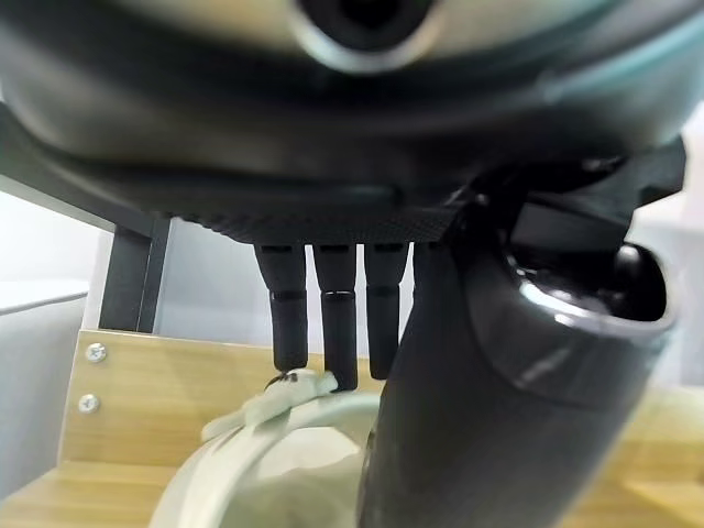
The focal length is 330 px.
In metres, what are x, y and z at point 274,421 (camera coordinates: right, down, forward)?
(-0.036, 0.056, 0.132)

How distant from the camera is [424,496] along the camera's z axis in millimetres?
72

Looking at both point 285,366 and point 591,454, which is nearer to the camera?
point 591,454

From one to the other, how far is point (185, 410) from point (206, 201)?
0.906ft

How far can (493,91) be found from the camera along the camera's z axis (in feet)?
0.149

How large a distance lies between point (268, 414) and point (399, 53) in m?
0.130

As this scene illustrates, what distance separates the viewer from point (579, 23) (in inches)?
1.57

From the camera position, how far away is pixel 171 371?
10.85 inches

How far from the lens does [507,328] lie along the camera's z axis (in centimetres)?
5.2

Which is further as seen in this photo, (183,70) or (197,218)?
(197,218)

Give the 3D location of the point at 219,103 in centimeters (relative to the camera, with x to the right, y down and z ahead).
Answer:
(-2.0, -2.4, 4.6)

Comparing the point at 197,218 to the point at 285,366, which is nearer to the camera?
the point at 197,218

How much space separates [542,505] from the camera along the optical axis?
64 millimetres

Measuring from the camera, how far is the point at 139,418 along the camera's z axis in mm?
268

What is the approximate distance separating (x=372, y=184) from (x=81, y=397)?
0.321 meters

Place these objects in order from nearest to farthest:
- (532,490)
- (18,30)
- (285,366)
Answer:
(18,30)
(532,490)
(285,366)

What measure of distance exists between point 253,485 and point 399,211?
163 millimetres

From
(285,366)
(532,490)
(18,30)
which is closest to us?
(18,30)

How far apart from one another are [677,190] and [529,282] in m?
0.033

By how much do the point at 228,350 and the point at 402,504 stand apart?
0.244 meters

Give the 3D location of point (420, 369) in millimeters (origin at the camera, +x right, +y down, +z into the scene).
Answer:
(11, 18, 67)

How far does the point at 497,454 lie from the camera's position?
0.061m

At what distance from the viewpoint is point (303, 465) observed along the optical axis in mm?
172
